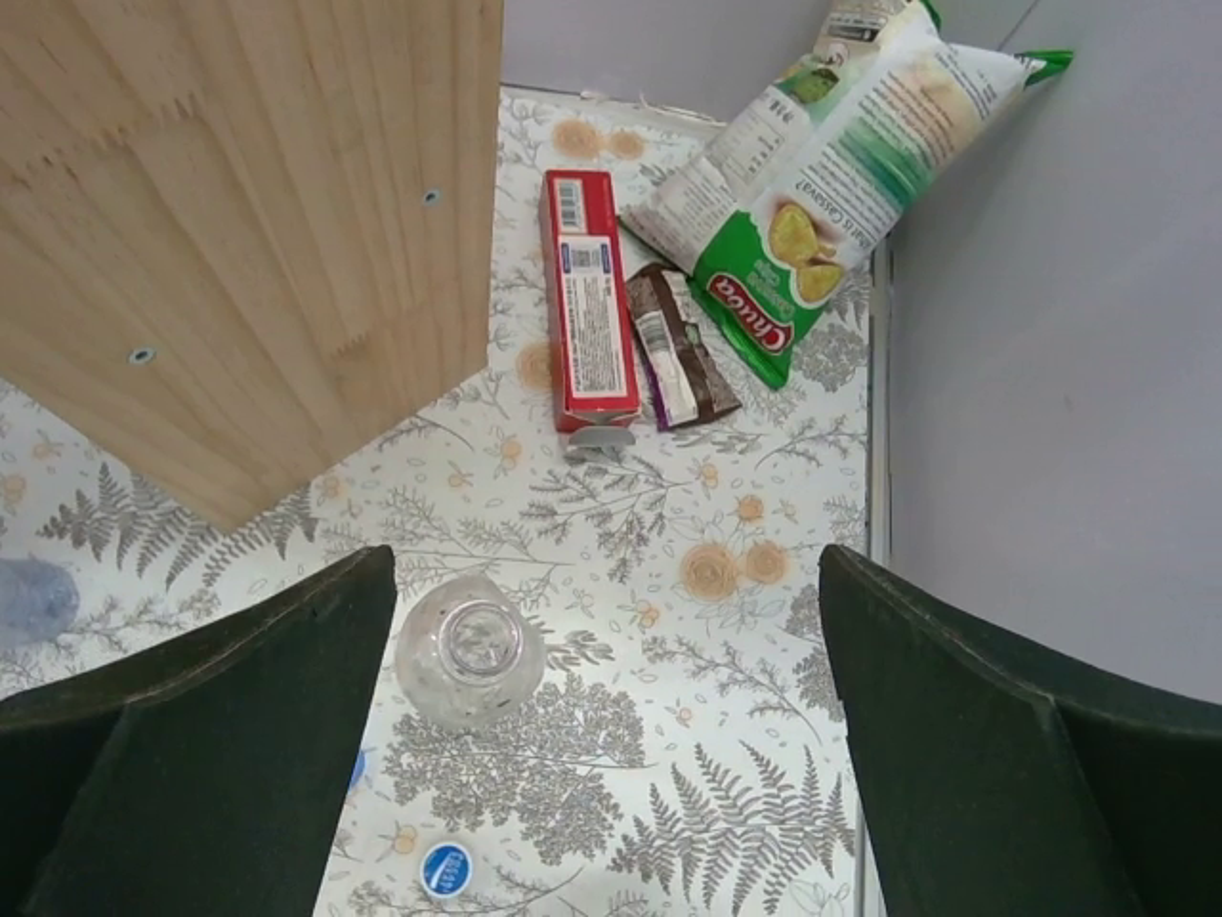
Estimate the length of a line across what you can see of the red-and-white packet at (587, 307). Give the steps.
Actual size ≈ 5.0 cm
Edge pixels: (550, 310), (625, 305)
Apparent size = √((625 − 550)² + (310 − 305)²) = 75 px
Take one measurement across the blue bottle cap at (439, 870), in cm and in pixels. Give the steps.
Actual size ≈ 2.7 cm
Edge pixels: (421, 870), (470, 870)
Apparent size = 470 − 421 = 49 px
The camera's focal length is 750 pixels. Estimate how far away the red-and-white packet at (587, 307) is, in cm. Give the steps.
Distance from the camera = focal length × actual size / apparent size = 750 × 5.0 / 75 = 50.0 cm
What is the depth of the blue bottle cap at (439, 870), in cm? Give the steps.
Distance from the camera = focal length × actual size / apparent size = 750 × 2.7 / 49 = 41.3 cm
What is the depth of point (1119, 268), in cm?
39.1
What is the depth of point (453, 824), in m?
0.431
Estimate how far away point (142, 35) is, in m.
0.186
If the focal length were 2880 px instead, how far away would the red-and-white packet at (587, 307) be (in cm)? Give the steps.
Distance from the camera = focal length × actual size / apparent size = 2880 × 5.0 / 75 = 192.0 cm
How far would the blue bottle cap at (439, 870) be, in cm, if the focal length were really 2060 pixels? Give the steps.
Distance from the camera = focal length × actual size / apparent size = 2060 × 2.7 / 49 = 113.5 cm
